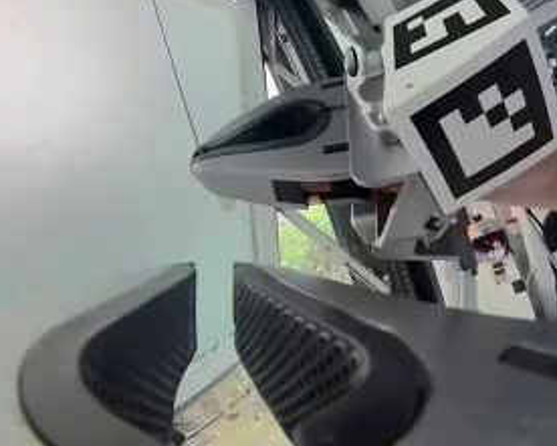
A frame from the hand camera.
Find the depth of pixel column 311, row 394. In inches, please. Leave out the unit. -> 3.4
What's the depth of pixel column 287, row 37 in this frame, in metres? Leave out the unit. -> 0.566
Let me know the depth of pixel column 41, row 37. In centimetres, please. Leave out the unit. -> 24.3
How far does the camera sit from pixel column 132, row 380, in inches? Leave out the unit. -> 3.2
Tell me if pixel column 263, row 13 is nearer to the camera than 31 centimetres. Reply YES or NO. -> NO
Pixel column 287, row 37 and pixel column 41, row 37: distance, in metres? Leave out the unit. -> 0.484
